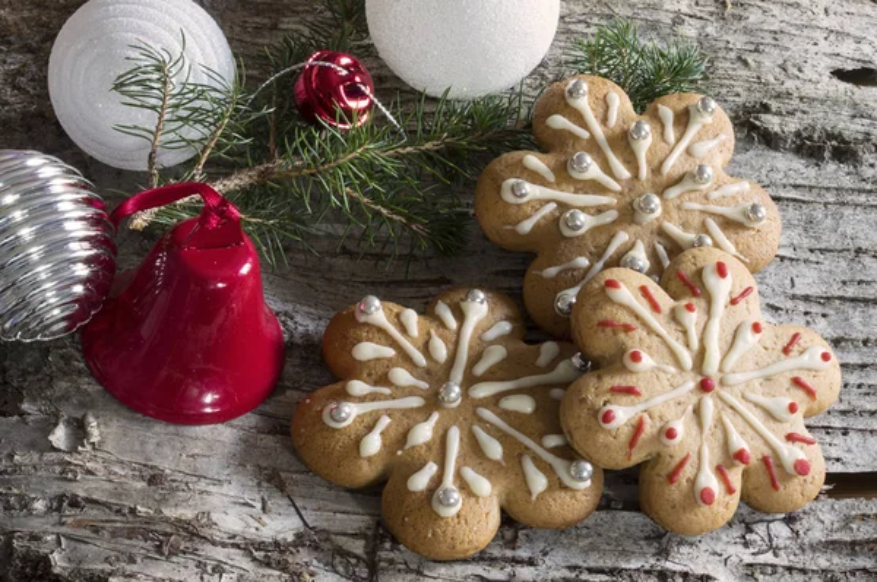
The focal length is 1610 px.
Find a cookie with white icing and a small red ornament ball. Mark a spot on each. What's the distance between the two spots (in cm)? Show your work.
Cookie with white icing: at (619, 193), depth ≈ 47.2 cm
Small red ornament ball: at (335, 91), depth ≈ 47.1 cm
Gap across the image ≈ 8.8 cm
Depth gap = 47.2 − 47.1 = 0.1 cm
Distance = √(gap across the image² + depth gap²) = √(8.8² + 0.1²) = 8.8 cm
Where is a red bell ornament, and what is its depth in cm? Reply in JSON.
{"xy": [187, 320], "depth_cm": 43.9}
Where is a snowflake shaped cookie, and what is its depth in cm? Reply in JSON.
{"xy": [448, 421], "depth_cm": 44.9}
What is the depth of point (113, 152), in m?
0.476
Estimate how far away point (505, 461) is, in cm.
44.3
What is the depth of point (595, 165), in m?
0.471
